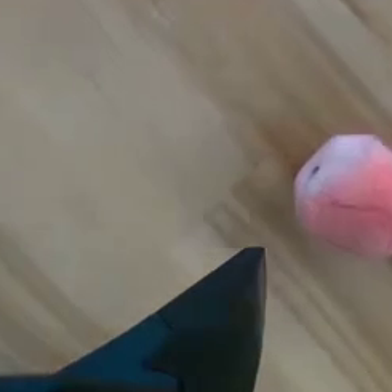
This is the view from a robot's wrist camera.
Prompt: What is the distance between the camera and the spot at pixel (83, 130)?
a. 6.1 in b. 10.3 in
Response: a.

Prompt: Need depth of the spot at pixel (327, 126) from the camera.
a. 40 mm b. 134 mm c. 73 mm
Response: b.

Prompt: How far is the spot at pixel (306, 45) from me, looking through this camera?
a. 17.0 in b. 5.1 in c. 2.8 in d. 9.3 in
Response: b.

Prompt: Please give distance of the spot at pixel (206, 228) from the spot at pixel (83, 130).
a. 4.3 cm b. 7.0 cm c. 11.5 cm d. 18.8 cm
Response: a.

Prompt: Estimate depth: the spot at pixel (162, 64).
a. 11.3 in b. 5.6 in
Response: b.

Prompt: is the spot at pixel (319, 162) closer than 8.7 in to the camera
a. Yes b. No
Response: a.

